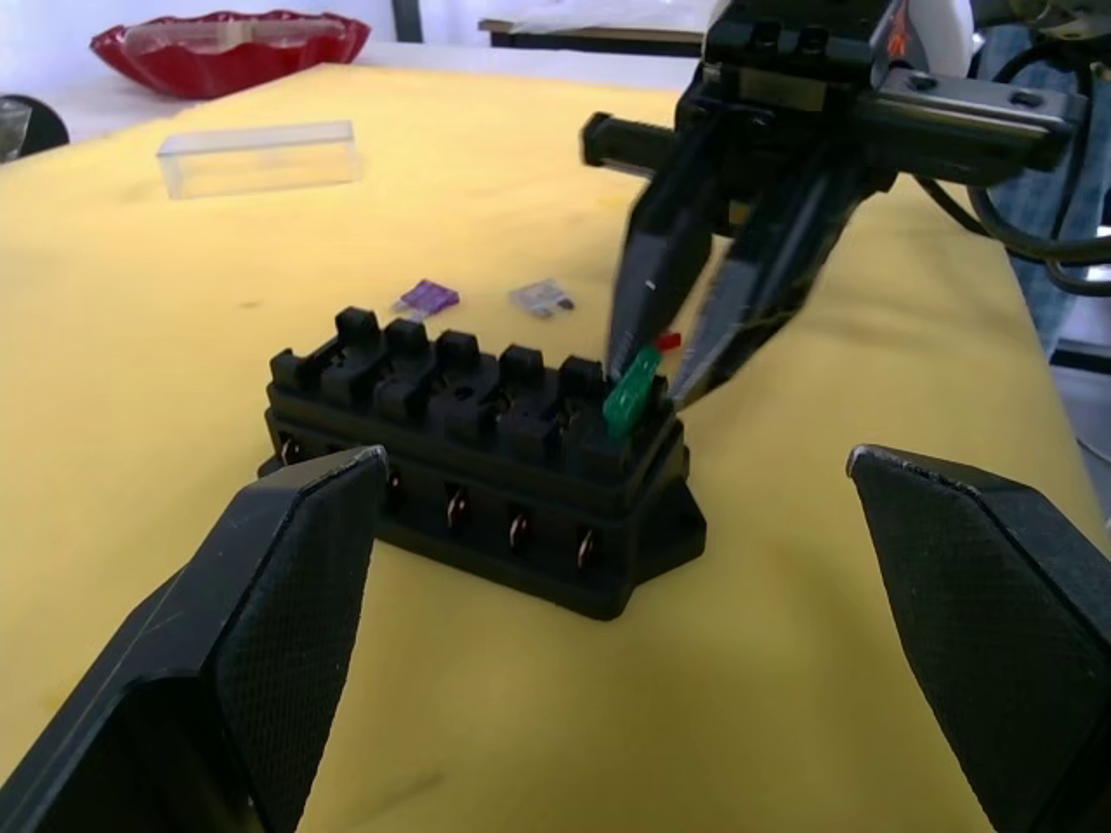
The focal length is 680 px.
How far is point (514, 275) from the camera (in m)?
0.25
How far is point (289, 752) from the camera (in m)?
0.07
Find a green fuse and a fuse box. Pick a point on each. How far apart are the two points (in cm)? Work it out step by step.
Green fuse: pixel (627, 394), depth ≈ 13.1 cm
Fuse box: pixel (479, 460), depth ≈ 13.4 cm
Gap in the image plane ≈ 3.2 cm
Depth gap = 13.4 - 13.1 = 0.3 cm
Straight-line distance = √(gap in the image plane² + depth gap²) = √(3.2² + 0.3²) = 3.2 cm
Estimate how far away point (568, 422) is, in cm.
13.9
